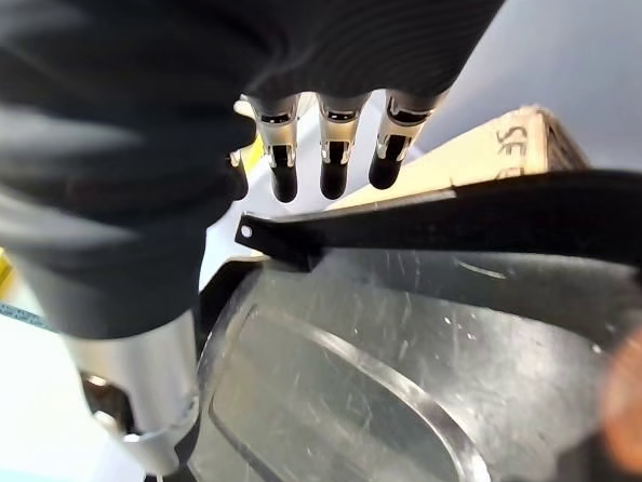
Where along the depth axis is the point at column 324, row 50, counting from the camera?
Approximately 6.9 cm.
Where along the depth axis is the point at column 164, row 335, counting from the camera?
Approximately 6.7 cm.
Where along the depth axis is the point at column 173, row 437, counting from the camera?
Approximately 8.0 cm.
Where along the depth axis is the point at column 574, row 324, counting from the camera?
Approximately 10.9 cm.
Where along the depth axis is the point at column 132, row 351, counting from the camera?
Approximately 6.5 cm.
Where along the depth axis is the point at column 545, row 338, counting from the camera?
Approximately 11.2 cm.
